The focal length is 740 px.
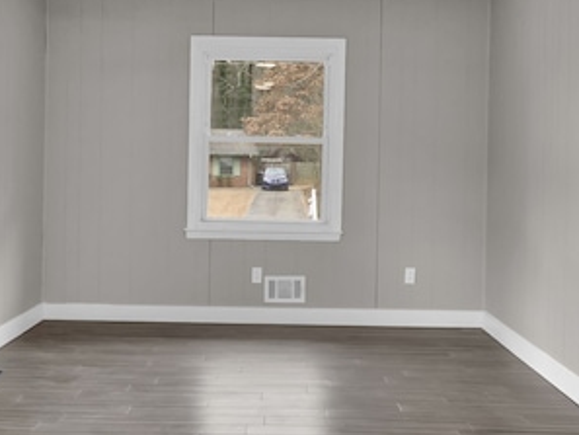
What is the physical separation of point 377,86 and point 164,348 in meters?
2.48

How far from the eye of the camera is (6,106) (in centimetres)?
475

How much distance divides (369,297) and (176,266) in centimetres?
149

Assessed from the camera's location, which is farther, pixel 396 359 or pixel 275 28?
pixel 275 28

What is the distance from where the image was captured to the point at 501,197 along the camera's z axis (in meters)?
5.28

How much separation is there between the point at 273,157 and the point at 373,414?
256cm

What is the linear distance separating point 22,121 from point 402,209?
2841 millimetres

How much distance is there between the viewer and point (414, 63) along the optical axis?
5.60 meters

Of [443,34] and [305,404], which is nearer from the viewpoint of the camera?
[305,404]

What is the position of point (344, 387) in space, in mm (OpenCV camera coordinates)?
(293, 916, 4071)

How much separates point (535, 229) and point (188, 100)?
2665 millimetres

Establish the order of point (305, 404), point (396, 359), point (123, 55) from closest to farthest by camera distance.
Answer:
point (305, 404) < point (396, 359) < point (123, 55)

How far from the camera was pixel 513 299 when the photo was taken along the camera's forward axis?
504cm

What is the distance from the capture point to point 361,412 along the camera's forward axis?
3.65 meters

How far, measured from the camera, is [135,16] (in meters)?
5.55

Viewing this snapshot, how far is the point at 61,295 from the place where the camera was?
18.5 feet

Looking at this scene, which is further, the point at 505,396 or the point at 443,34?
the point at 443,34

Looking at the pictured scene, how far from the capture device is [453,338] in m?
5.35

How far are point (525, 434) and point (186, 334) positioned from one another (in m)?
2.57

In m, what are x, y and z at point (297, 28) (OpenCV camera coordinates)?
(0.06, -1.44, 5.58)

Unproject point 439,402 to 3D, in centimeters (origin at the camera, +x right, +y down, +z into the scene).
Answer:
(76, 94, 385)

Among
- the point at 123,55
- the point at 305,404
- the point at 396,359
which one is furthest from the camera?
the point at 123,55

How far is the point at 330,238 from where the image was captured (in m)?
5.65
